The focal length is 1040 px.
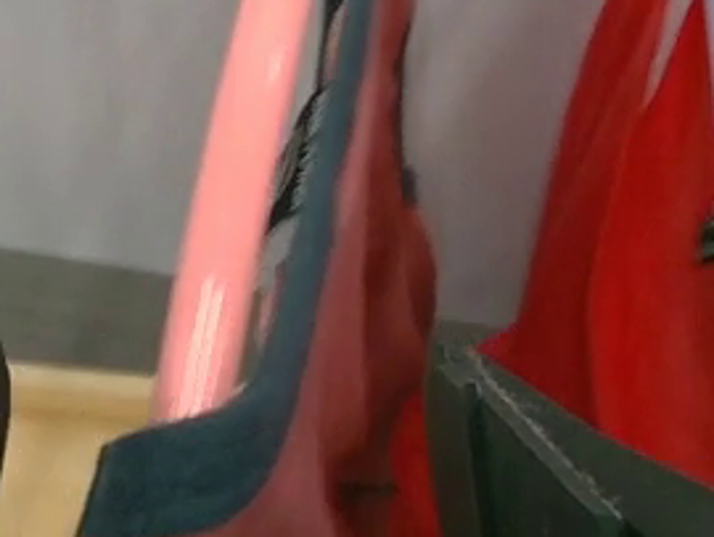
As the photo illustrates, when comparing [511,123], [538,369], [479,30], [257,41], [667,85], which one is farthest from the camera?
[511,123]

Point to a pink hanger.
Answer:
(273, 117)

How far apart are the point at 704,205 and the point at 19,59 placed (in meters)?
0.40

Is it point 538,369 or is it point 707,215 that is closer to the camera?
point 707,215

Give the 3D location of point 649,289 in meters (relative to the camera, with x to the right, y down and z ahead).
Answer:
(0.095, 0.007, 0.353)

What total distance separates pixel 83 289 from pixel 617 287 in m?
0.45

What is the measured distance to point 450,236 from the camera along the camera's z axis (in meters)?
0.65

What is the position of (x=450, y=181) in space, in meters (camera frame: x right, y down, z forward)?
(0.053, -0.051, 0.612)

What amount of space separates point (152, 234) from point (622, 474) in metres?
0.62

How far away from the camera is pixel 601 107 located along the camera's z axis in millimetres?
412

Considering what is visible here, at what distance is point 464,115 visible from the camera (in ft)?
1.86

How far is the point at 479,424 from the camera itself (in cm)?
12.9

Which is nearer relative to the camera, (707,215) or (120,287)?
(707,215)

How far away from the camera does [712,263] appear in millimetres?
321

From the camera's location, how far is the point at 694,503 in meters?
0.09

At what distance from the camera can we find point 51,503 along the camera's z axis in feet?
2.02

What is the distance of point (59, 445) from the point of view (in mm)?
637

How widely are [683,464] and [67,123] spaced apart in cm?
43.1
